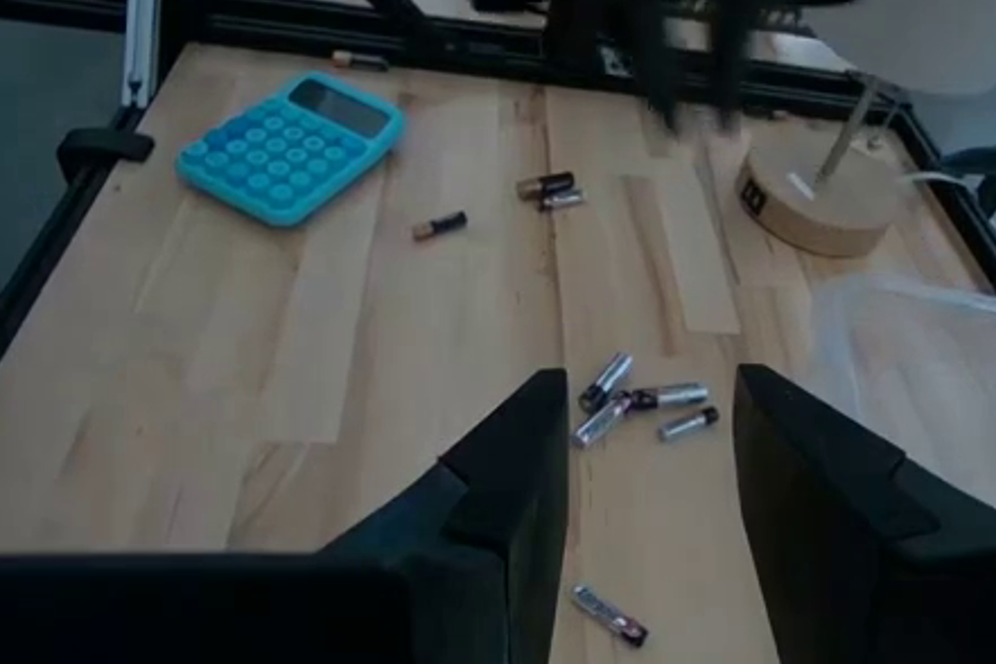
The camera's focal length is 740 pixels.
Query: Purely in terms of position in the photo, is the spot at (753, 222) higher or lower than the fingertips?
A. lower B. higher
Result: B
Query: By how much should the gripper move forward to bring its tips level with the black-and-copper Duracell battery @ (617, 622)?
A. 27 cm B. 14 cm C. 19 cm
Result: C
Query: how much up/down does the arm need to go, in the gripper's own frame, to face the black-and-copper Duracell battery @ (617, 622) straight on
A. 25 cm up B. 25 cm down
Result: B
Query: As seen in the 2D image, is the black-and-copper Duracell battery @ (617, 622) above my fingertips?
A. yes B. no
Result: B
